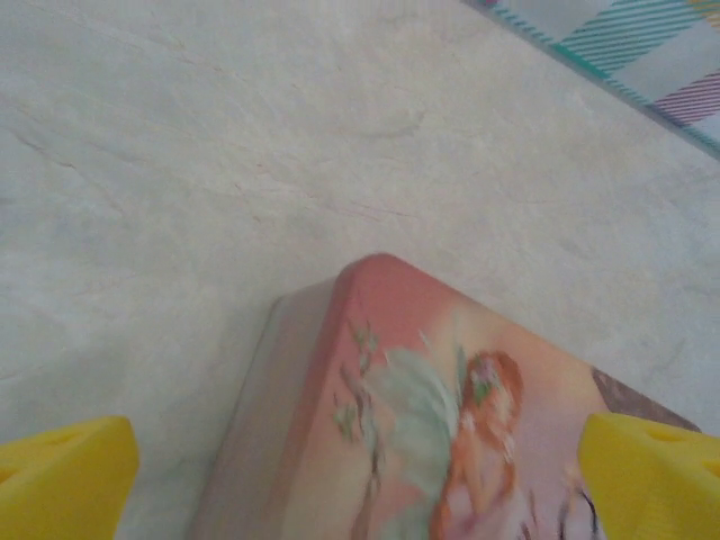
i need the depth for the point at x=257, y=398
Seen from the camera, the point at x=257, y=398 lies at a depth of 181 millimetres.

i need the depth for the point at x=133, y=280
Seen from the camera, the point at x=133, y=280 lies at a depth of 192 millimetres.

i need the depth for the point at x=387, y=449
Seen from the camera, the point at x=387, y=449 lies at a depth of 141 millimetres.

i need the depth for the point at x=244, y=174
Seen from the camera, the point at x=244, y=174 lies at a depth of 228 millimetres.

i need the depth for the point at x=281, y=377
Seen from the camera, the point at x=281, y=377 lies at a depth of 167 millimetres.

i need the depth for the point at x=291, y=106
Seen from the camera, the point at x=291, y=106 lies at a depth of 251 millimetres.

